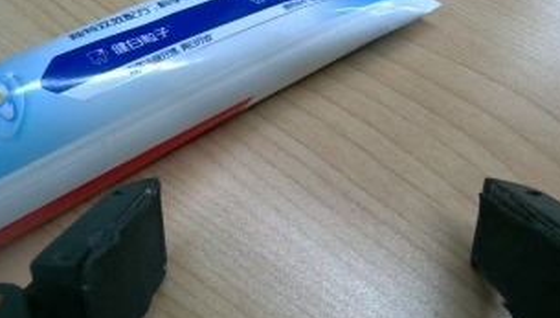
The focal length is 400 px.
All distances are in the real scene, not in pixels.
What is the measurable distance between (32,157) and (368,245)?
0.276 ft

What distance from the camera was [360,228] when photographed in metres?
0.107

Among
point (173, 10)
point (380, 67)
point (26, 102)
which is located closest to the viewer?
point (26, 102)

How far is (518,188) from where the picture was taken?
0.080 meters

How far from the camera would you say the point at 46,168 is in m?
0.093

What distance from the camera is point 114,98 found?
0.097 metres

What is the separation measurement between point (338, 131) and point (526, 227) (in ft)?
0.206

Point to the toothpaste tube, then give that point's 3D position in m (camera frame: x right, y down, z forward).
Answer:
[125,87], at (-0.037, -0.017, 0.098)

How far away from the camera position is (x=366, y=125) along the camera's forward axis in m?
0.124

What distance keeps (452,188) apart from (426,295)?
0.105ft

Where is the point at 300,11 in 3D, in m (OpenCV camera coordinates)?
(0.006, -0.044, 0.121)

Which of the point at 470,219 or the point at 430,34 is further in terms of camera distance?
the point at 430,34

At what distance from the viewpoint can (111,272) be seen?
0.063 meters

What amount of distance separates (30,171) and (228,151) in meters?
0.051

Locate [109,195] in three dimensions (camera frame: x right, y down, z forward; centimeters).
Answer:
(-3.4, 0.7, 8.0)

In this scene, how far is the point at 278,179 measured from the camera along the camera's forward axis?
11.5 centimetres

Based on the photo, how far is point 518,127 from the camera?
12.3 cm

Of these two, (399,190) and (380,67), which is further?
(380,67)
